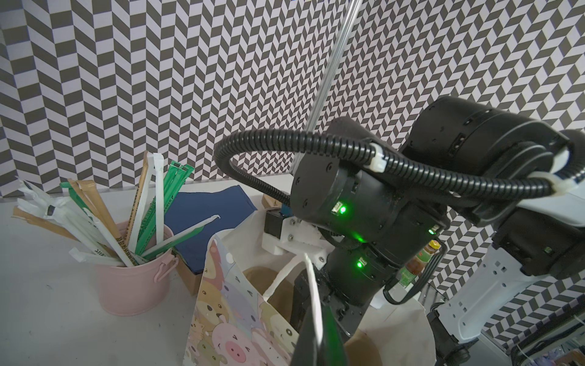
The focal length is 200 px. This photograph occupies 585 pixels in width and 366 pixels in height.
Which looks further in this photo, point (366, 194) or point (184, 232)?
point (184, 232)

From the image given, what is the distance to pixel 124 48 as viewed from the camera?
0.411 m

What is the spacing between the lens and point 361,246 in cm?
17.6

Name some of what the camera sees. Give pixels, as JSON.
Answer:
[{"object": "bag handle", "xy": [312, 282]}]

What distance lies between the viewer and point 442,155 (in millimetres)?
141

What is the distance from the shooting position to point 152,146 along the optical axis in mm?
538

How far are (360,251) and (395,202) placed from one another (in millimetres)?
53

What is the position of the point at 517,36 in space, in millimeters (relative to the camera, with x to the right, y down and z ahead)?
(538, -393, 533)

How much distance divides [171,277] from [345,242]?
1.274ft

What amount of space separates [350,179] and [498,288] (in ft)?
1.204

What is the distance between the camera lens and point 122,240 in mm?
273

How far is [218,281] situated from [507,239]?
0.390m

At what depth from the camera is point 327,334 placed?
0.071 meters

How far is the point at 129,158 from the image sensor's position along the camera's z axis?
1.692 ft

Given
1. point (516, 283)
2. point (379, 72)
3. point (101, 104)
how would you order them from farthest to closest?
point (379, 72) > point (101, 104) > point (516, 283)

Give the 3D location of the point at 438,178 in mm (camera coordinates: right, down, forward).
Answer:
(70, -10, 112)

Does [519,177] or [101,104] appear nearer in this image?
[519,177]

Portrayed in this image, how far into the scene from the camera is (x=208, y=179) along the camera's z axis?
71.7cm
